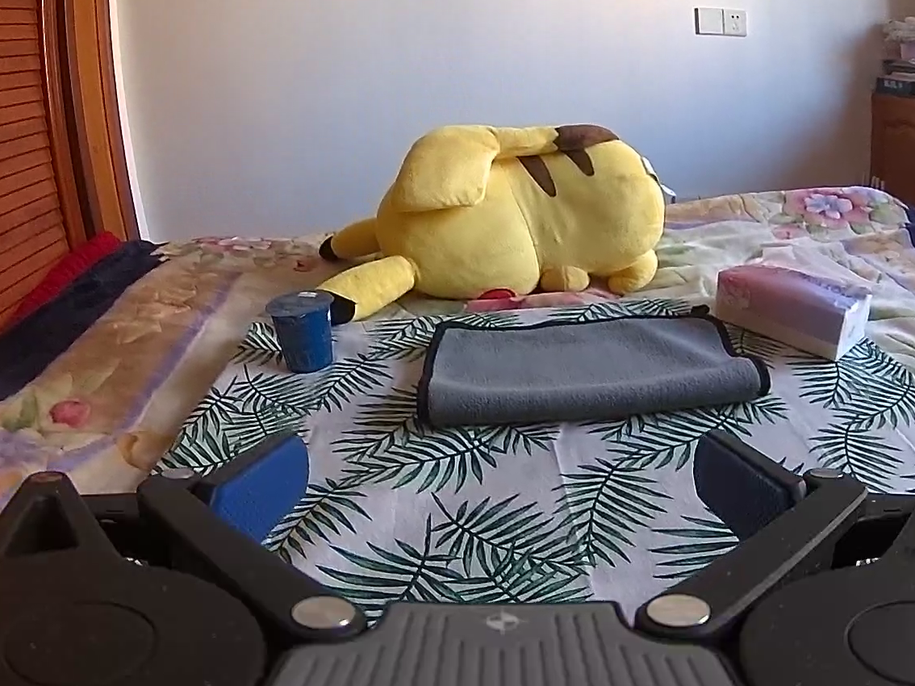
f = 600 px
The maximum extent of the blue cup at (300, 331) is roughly 77 millimeters.
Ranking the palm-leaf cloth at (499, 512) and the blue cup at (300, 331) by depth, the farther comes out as the blue cup.
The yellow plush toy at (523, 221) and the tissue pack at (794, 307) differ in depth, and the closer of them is the tissue pack.
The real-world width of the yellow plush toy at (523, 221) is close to 216 millimeters.
